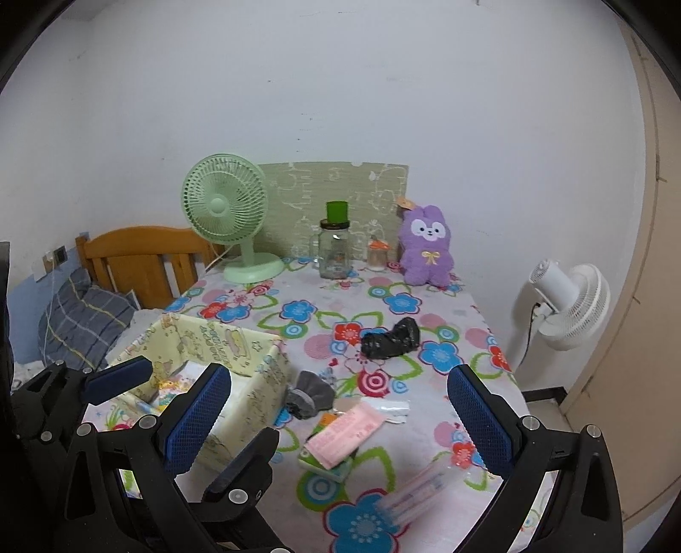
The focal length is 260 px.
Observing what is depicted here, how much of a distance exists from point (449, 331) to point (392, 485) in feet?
1.006

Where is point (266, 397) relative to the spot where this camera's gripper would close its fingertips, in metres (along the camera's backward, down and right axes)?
(-0.122, 0.075, -0.076)

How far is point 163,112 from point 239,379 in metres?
0.875

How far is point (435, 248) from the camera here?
59.1 cm

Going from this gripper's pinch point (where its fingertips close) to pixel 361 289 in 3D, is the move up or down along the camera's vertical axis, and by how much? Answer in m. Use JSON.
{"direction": "up", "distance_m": 0.042}

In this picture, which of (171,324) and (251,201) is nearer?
(171,324)

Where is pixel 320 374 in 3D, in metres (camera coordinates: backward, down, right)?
(-0.361, 0.119, -0.025)

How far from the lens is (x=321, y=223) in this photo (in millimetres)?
591

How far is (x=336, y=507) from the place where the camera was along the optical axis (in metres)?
0.195

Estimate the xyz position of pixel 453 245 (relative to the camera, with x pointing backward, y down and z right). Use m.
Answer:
(-0.698, -0.133, 0.335)

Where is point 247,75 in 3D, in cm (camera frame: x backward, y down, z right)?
(-51.7, -60.8, -25.6)

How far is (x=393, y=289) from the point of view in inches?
23.30

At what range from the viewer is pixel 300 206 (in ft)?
2.312

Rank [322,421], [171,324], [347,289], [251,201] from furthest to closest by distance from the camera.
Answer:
[347,289] → [251,201] → [171,324] → [322,421]

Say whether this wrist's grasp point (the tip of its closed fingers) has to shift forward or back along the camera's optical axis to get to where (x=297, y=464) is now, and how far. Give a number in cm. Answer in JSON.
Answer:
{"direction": "forward", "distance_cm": 11.0}

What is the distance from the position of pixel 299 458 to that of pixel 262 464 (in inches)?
6.83

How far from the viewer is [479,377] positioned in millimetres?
344

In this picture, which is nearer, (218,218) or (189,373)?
(189,373)

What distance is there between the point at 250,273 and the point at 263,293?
8.9 centimetres

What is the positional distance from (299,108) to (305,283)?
1.544 ft

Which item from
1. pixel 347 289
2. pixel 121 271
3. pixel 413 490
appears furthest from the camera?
pixel 121 271

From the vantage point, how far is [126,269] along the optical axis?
840 millimetres

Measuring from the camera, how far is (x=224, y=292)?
57.9cm

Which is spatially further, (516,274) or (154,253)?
(154,253)

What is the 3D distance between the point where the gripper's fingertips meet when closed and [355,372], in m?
0.254

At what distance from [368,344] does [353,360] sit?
3.7cm

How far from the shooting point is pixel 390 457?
0.809 ft
